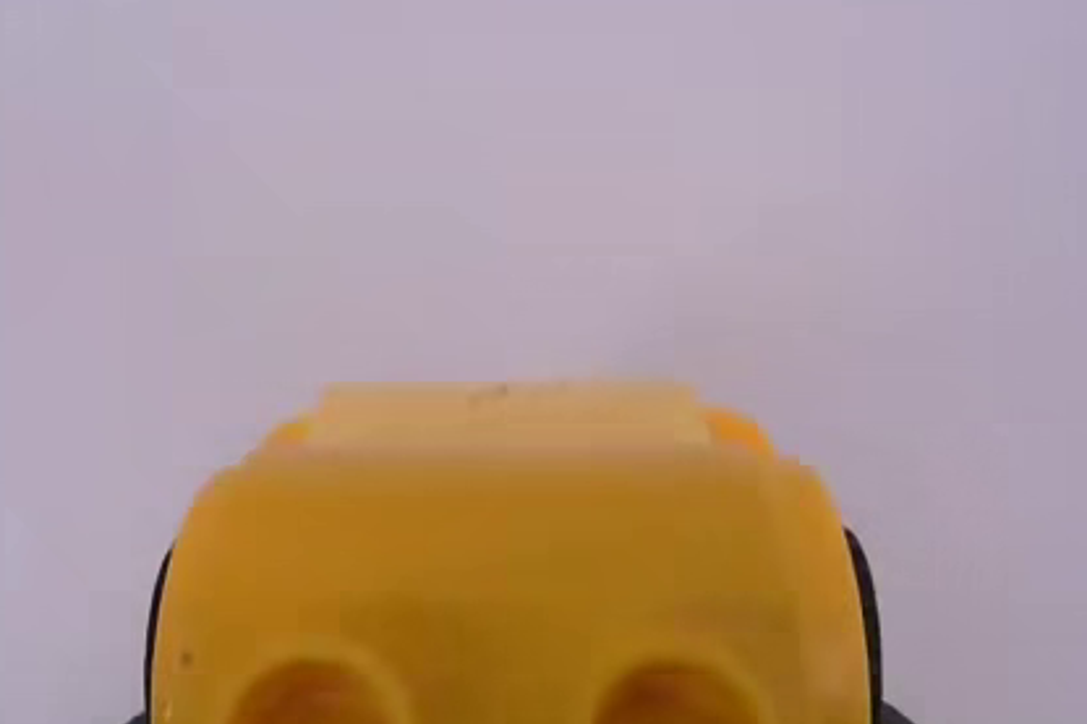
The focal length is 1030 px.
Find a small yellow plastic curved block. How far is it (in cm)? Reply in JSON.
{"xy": [510, 657], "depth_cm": 6.6}
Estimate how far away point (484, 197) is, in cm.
19.2
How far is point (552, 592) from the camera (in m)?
0.067
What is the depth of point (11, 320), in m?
0.170
